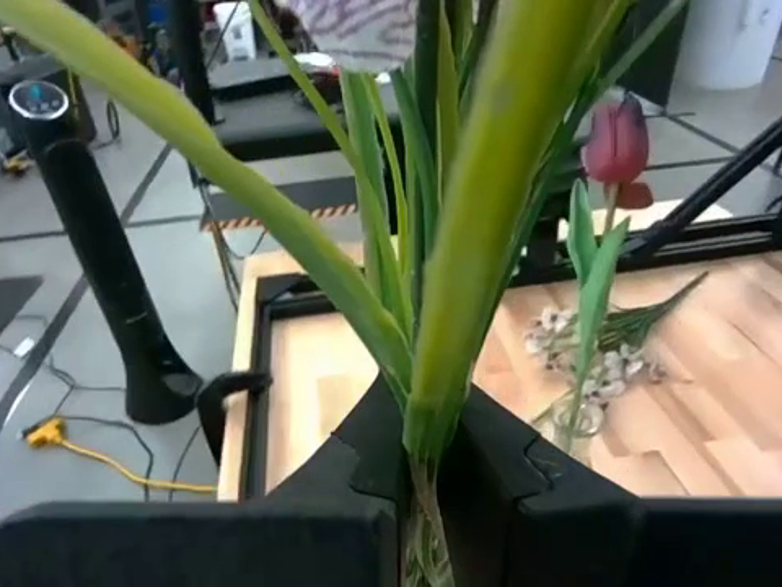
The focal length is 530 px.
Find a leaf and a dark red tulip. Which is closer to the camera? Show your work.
Leaf: at (580, 225), depth ~ 33.2 cm
Dark red tulip: at (616, 152), depth ~ 28.8 cm
Compare the depths: 28.8 < 33.2
Closer to the camera: dark red tulip
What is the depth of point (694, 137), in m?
3.21
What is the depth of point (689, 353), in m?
0.58
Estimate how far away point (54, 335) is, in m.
2.10
